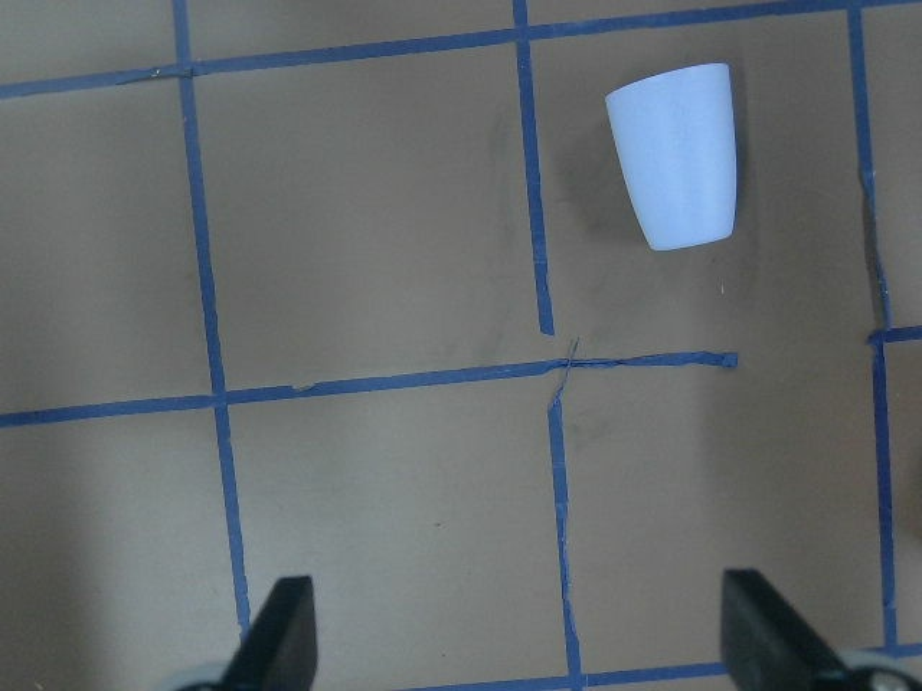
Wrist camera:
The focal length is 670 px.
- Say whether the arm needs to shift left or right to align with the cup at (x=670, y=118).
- From what I can see, right.
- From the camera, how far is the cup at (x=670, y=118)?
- Approximately 41.0 cm.
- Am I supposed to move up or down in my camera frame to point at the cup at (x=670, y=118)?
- Needs to go up.
